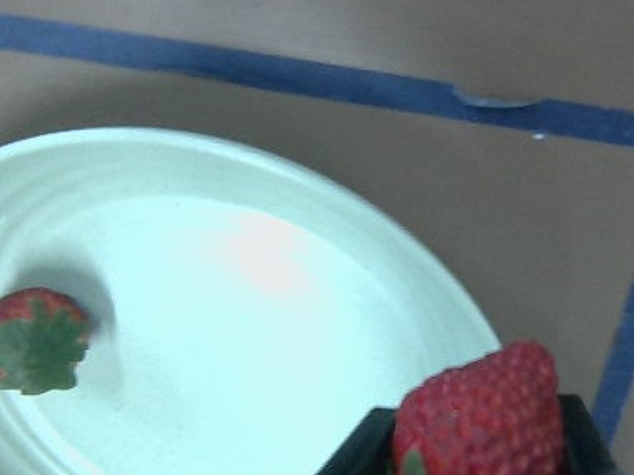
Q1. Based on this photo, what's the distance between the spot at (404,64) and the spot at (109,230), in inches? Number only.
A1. 3.8

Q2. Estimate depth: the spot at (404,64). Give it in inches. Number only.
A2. 7.7

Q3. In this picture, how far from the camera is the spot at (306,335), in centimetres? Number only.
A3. 24.0

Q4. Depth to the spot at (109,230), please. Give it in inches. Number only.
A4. 9.1

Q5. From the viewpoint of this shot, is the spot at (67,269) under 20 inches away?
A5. Yes

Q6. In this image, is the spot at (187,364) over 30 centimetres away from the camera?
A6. No

